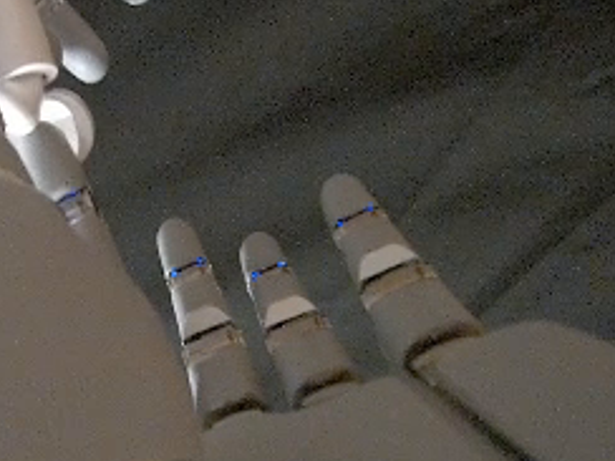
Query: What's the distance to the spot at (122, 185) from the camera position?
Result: About 636 mm
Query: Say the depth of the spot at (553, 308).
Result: About 475 mm
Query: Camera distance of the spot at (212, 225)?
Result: About 586 mm
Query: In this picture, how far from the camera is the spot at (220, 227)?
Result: About 582 mm
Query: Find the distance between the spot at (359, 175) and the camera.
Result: About 528 mm
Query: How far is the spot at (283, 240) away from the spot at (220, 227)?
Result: About 71 mm
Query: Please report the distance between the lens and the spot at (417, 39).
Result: About 511 mm
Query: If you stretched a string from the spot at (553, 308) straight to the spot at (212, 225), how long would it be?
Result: About 294 mm
